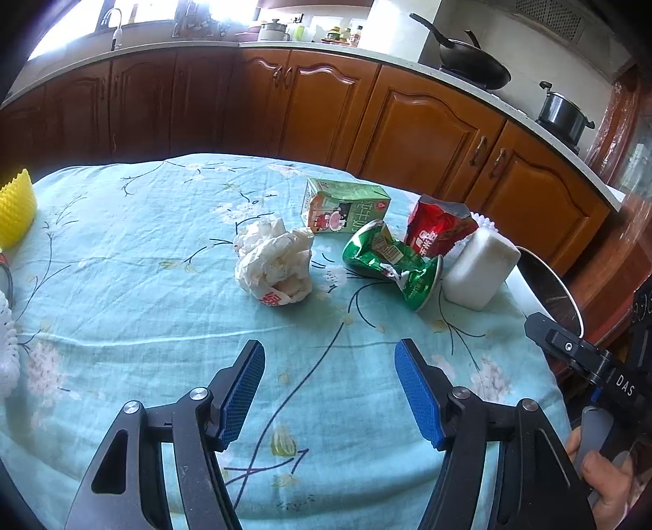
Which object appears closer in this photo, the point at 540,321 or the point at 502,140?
the point at 540,321

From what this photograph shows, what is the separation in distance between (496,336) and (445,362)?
0.296 ft

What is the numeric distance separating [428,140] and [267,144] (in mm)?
762

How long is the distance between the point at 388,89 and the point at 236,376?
90.5 cm

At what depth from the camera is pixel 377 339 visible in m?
0.193

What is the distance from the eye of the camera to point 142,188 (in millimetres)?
240

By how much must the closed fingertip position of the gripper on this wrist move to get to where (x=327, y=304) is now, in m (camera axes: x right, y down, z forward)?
(-0.003, -0.014, 0.073)

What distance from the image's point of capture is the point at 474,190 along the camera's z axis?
0.674 meters

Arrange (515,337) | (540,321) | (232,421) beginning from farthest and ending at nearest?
(515,337) → (540,321) → (232,421)

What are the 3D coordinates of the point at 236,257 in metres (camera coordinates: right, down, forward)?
(-0.083, -0.019, 0.210)

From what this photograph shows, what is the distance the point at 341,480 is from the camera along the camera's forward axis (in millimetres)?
111

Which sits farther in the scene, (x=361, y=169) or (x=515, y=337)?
(x=361, y=169)

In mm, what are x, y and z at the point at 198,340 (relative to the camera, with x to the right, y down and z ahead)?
(-90, 42, 151)

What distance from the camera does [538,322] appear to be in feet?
0.429

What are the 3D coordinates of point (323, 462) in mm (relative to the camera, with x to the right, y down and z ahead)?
(-4, 107, 119)

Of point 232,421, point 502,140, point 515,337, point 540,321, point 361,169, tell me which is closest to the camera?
point 232,421

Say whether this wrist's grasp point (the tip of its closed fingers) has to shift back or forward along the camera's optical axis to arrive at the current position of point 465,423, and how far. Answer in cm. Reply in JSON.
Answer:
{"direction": "back", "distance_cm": 7.2}

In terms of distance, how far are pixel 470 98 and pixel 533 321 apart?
29.13 inches

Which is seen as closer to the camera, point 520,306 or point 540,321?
point 540,321

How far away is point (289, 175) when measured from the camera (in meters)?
0.343

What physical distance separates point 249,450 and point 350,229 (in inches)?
9.20

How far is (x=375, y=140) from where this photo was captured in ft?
2.573

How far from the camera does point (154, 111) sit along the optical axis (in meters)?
0.782

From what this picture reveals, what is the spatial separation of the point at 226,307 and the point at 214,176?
21.2 cm

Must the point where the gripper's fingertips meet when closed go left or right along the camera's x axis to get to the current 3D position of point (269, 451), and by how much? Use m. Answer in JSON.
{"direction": "left", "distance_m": 0.035}

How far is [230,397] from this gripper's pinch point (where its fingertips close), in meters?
0.066

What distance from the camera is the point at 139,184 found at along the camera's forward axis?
0.244m
